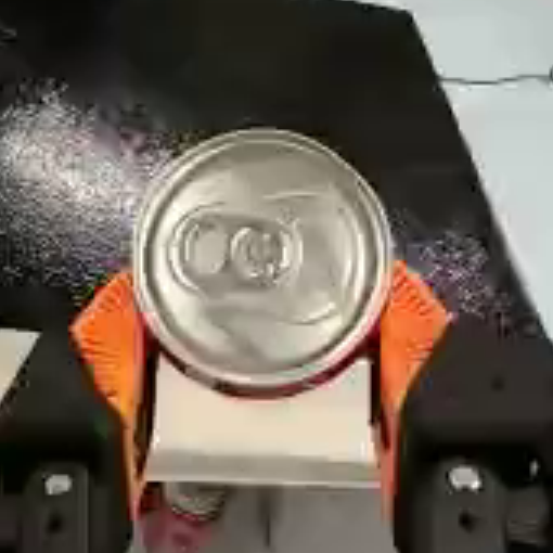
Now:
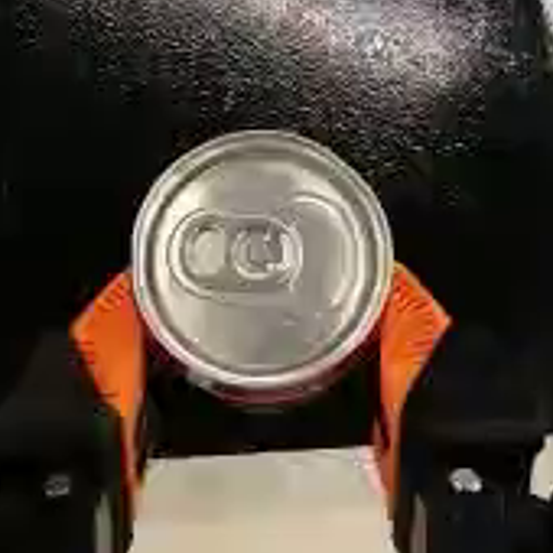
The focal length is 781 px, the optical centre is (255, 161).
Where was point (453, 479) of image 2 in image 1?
on the gripper
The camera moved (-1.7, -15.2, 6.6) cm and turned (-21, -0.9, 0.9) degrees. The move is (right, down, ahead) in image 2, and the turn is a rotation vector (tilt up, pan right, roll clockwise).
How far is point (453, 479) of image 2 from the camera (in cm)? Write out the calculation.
Same point in image 1: it moves with the camera, so can't triangulate
Estimated depth ~ 12.8 cm
